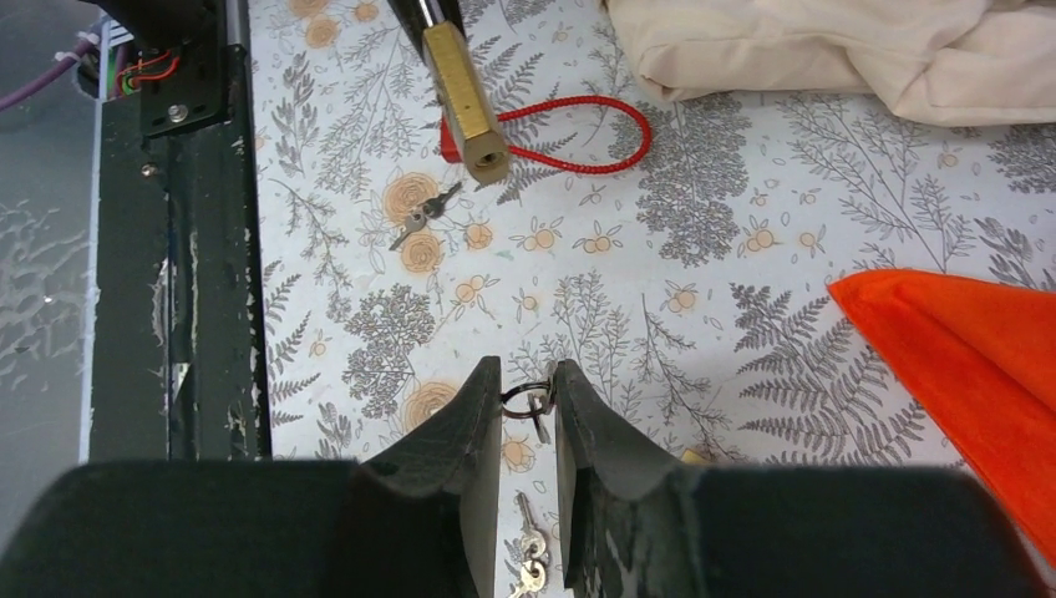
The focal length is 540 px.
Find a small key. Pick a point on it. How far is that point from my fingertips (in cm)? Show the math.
Where the fingertips would meet: pixel (530, 371), depth ≈ 14.9 cm
Small key: pixel (533, 541), depth ≈ 29.2 cm
Ahead = object depth − fingertip depth = 29.2 − 14.9 = 14.3 cm
Right of the fingertips ≈ 0.1 cm
Down from the fingertips ≈ 11.0 cm
Distance = √(ahead² + right² + down²) = √(14.3² + 0.1² + 11.0²) = 18.0 cm
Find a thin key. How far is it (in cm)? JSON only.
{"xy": [433, 206], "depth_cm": 36.1}
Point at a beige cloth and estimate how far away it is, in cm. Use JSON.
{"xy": [952, 56], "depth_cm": 28.4}
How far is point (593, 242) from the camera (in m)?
0.337
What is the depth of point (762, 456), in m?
0.288
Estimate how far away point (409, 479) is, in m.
0.070
